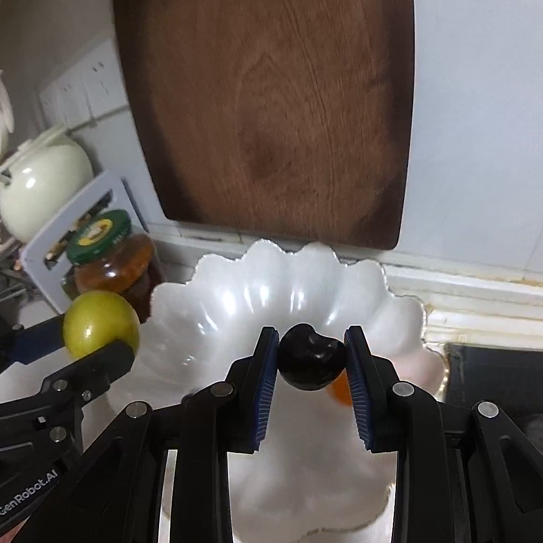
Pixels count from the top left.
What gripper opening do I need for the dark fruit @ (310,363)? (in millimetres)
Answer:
28 millimetres
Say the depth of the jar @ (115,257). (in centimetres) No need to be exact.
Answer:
23 centimetres
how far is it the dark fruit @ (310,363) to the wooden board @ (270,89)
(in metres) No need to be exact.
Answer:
0.19 metres
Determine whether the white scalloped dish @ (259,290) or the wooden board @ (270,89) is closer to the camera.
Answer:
the wooden board
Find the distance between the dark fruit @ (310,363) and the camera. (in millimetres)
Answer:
107 millimetres
